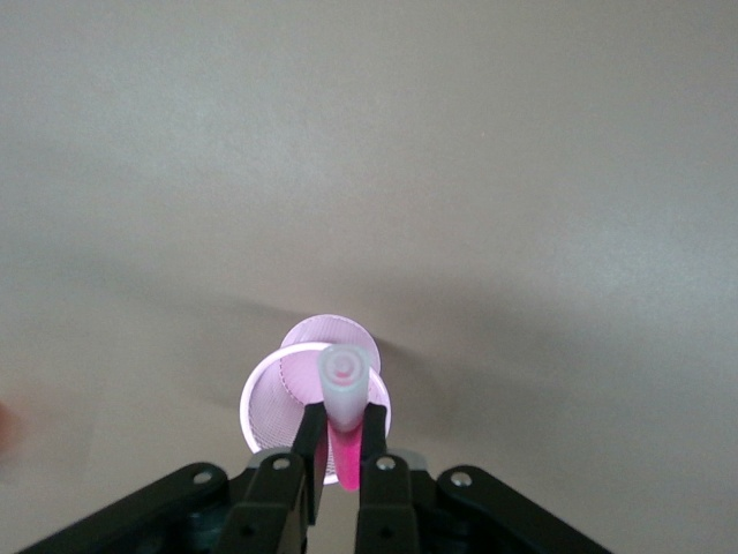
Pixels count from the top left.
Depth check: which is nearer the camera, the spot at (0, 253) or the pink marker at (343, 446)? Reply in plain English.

Pretty sure it's the pink marker at (343, 446).

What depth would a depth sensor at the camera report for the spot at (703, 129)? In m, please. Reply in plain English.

Approximately 0.341 meters.

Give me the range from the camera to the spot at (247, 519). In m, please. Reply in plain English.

Approximately 0.089 meters.

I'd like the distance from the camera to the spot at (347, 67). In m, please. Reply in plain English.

Looks like 0.333 meters.

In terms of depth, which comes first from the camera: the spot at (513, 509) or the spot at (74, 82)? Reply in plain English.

Closer: the spot at (513, 509)

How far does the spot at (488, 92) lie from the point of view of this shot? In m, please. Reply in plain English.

About 0.336 meters from the camera.

